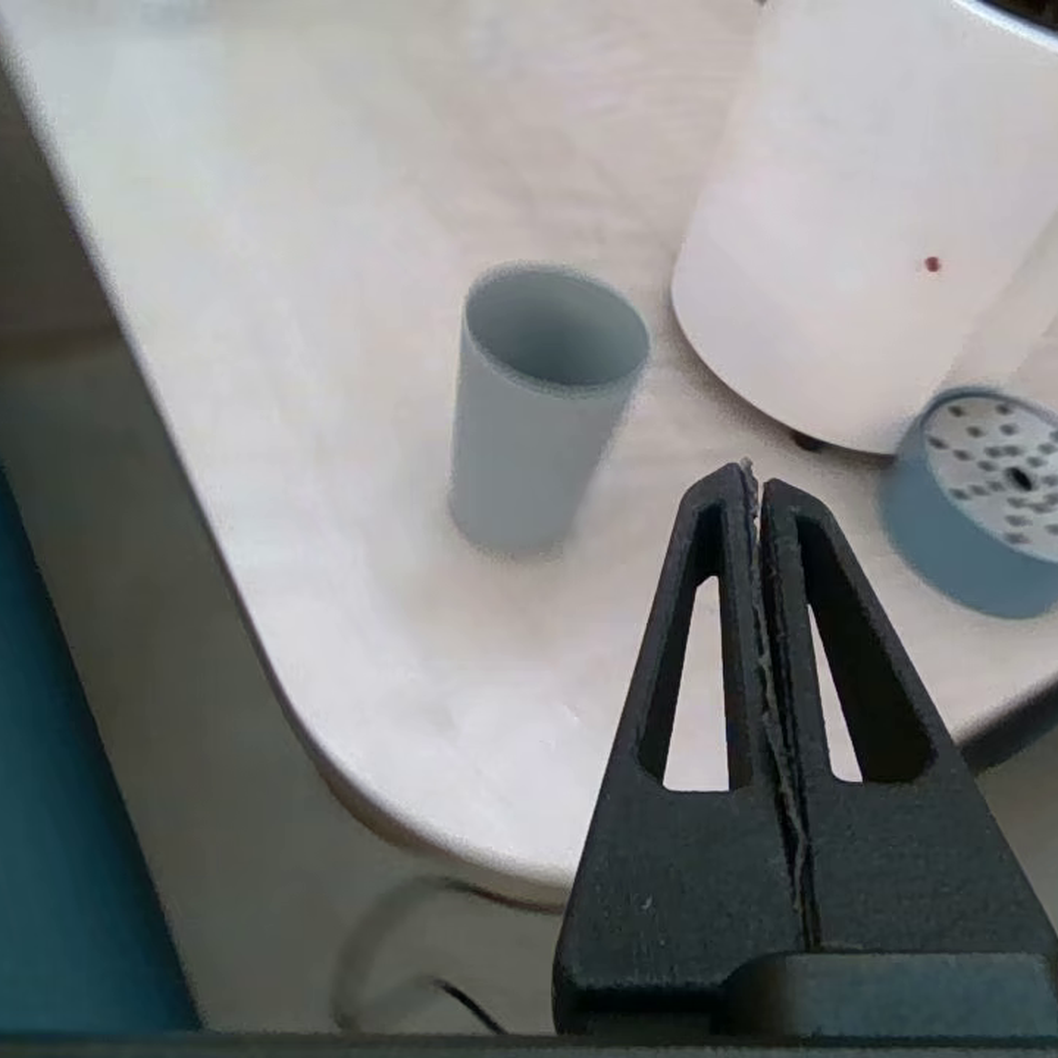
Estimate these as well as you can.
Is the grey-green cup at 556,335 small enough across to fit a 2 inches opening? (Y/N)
N
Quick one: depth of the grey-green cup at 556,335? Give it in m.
Close to 0.421 meters.
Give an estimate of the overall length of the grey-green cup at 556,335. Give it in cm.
About 12.9 centimeters.
